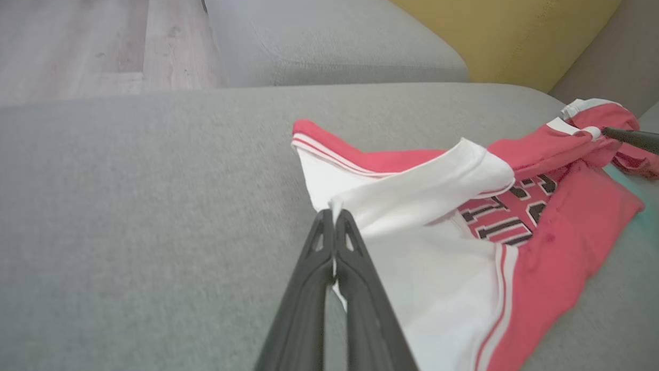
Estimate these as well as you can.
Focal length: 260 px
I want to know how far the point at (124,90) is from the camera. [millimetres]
~844mm.
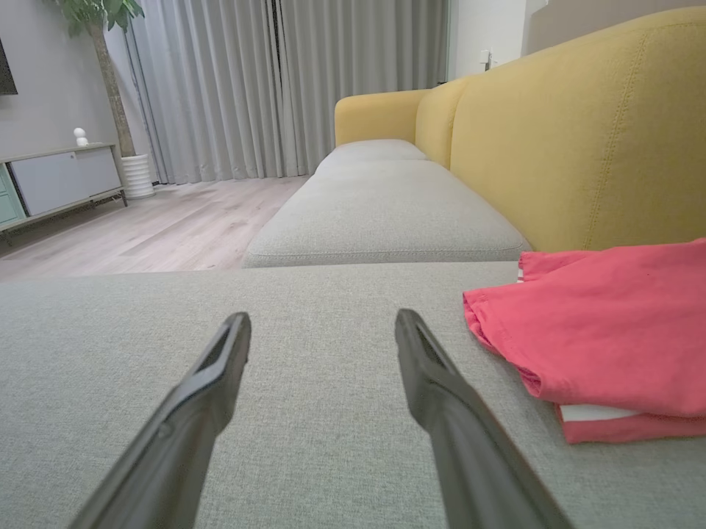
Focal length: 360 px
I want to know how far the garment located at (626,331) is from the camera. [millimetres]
~257mm.
